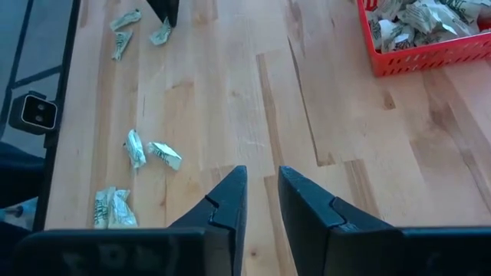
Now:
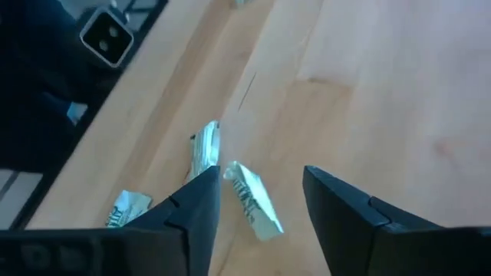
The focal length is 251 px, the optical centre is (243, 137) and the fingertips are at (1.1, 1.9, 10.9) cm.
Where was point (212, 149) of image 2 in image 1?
[137, 143]
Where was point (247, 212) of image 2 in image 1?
[164, 160]
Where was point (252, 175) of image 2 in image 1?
[161, 144]
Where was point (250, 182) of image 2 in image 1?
[161, 147]
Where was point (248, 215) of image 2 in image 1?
[165, 161]
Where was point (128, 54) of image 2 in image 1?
[57, 116]
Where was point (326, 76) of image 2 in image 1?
[180, 81]
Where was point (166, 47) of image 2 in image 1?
[83, 102]
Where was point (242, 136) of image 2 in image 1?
[149, 129]
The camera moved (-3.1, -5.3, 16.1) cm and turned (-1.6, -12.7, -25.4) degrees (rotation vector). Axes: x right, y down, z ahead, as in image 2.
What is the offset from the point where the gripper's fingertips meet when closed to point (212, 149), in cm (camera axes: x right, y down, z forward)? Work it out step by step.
Match in image 1: (137, 143)
Lens distortion: small
Corrected for the turn = (137, 143) rotated by (1.6, 12.7, 25.4) degrees = (205, 104)
Parallax in y = 104 - 149 = -45 px
Pixels from centre = 104 - 137 = -33 px
Depth = (focal length * move down - pixels from centre * move ahead) / parallax = (251 * (-5.3) - (-33) * 16.1) / (-45) = (-1330.3 - (-531.3)) / (-45) = -799 / (-45) = 17.8 cm
Right of the camera = (x - centre x) * depth / focal length = (212 - 243) * 17.8 / 251 = -2.2 cm
Down from the camera = (y - centre y) * depth / focal length = (149 - 137) * 17.8 / 251 = 0.9 cm
From the fingertips = (right, down, depth) - fingertips = (-2.2, 0.9, 17.8) - (1.1, 1.9, 10.9) = (-3.3, -1.0, 6.9) cm
Between the fingers? no
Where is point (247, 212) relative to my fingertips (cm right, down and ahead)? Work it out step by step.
Match in image 1: (164, 160)
Lens distortion: small
Corrected for the turn = (164, 160) rotated by (1.6, 12.7, 25.4) degrees = (220, 130)
Parallax in y = 130 - 212 = -82 px
Pixels from centre = 130 - 137 = -7 px
Depth = (focal length * move down - pixels from centre * move ahead) / parallax = (251 * (-5.3) - (-7) * 16.1) / (-82) = (-1330.3 - (-112.7)) / (-82) = -1217.6 / (-82) = 14.8 cm
Right of the camera = (x - centre x) * depth / focal length = (247 - 243) * 14.8 / 251 = 0.2 cm
Down from the camera = (y - centre y) * depth / focal length = (212 - 137) * 14.8 / 251 = 4.4 cm
From the fingertips = (right, down, depth) - fingertips = (0.2, 4.4, 14.8) - (1.1, 1.9, 10.9) = (-0.9, 2.5, 3.9) cm
Between the fingers? no
